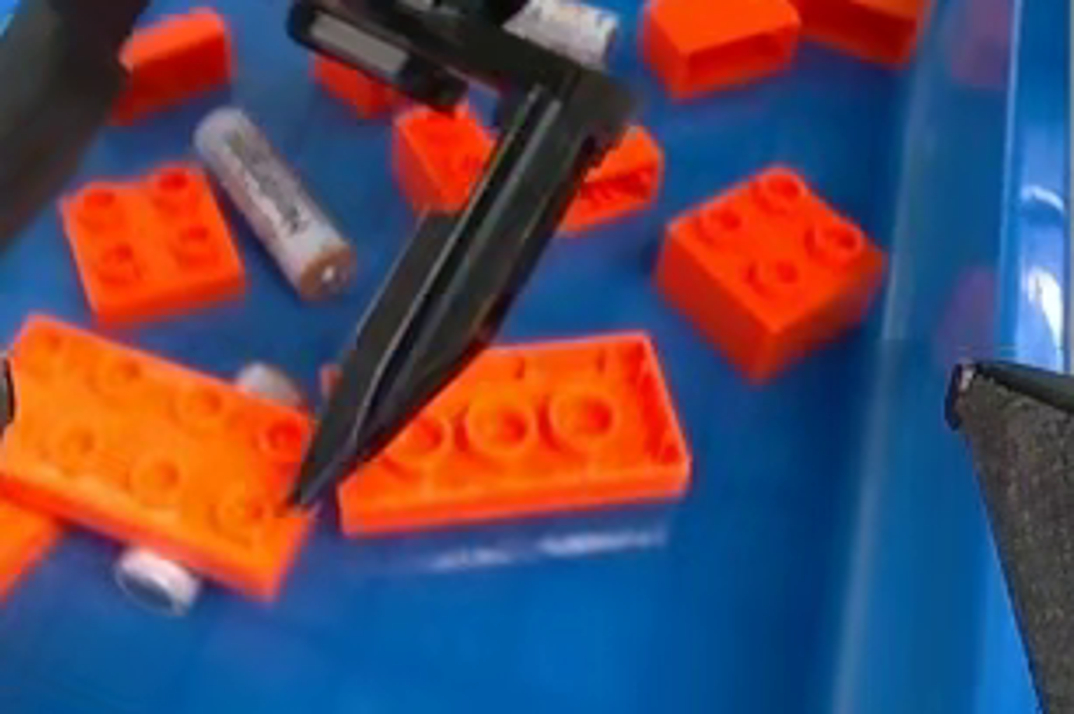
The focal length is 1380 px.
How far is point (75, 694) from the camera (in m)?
0.220
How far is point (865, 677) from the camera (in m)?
0.211
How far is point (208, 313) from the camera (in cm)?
26.6
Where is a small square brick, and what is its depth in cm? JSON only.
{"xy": [155, 239], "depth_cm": 26.7}
